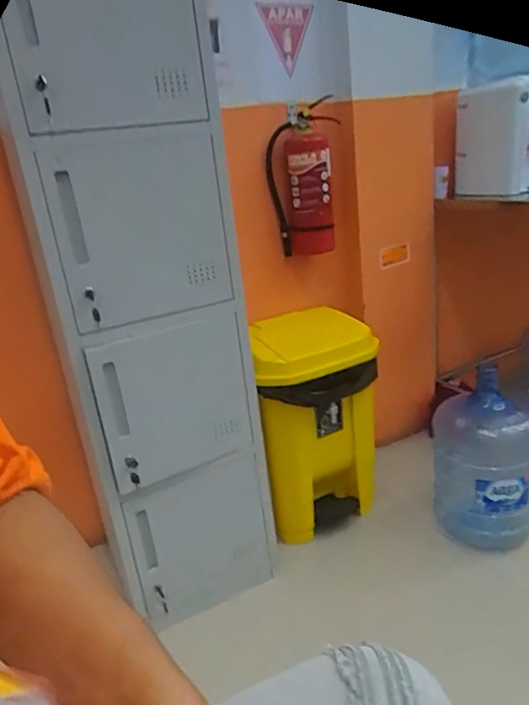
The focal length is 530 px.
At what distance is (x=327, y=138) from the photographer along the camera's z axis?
149.2 centimetres

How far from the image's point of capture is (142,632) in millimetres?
277

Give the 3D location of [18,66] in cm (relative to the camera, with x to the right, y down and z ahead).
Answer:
(-38.6, -44.8, 83.3)

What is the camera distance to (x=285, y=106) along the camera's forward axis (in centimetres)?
146.3

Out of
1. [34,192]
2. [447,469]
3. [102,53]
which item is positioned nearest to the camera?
[34,192]

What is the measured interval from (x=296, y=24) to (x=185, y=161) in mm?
578

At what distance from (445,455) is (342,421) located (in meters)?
0.274

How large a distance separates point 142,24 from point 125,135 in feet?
0.712

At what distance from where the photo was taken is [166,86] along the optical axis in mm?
1049

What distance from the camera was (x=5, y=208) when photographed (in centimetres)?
123.5

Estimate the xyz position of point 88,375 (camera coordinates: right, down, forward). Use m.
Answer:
(-0.346, 0.045, 1.042)

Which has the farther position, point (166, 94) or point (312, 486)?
point (312, 486)

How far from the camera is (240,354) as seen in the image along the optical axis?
3.866 ft

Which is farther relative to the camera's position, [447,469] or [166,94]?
[447,469]

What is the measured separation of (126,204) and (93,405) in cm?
46.6

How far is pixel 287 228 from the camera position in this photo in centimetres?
151.2

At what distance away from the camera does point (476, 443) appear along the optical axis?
1.286m

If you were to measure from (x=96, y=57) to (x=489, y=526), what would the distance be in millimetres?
1454

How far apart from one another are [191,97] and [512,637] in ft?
5.050

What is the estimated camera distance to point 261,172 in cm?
149.8

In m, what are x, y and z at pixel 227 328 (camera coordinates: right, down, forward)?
(-0.079, -0.052, 1.151)

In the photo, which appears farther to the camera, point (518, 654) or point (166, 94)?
point (518, 654)

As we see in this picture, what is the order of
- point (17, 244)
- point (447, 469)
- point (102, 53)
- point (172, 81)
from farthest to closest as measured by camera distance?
point (447, 469)
point (17, 244)
point (102, 53)
point (172, 81)
